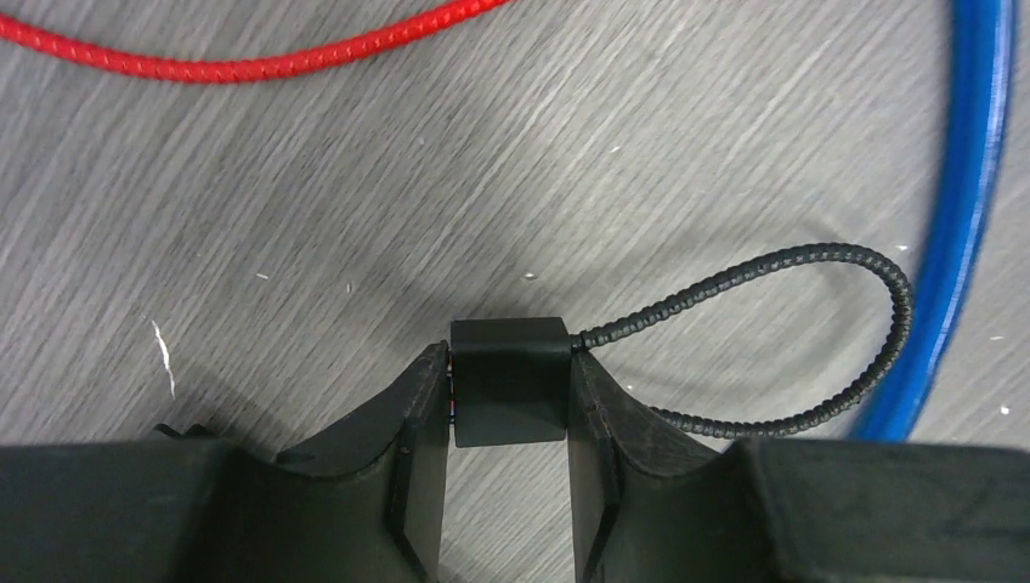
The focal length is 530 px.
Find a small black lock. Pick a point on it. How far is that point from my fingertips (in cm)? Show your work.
Where the fingertips would meet: at (503, 357), depth ≈ 14.9 cm
Small black lock: at (509, 352), depth ≈ 13.1 cm
Ahead = object depth - fingertip depth = 13.1 - 14.9 = -1.8 cm
Right of the fingertips ≈ 0.2 cm
Down from the fingertips ≈ -0.3 cm
Distance = √(ahead² + right² + down²) = √((-1.8)² + 0.2² + (-0.3)²) = 1.8 cm
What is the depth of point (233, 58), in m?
0.134
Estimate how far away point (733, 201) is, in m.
0.159
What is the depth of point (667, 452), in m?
0.073
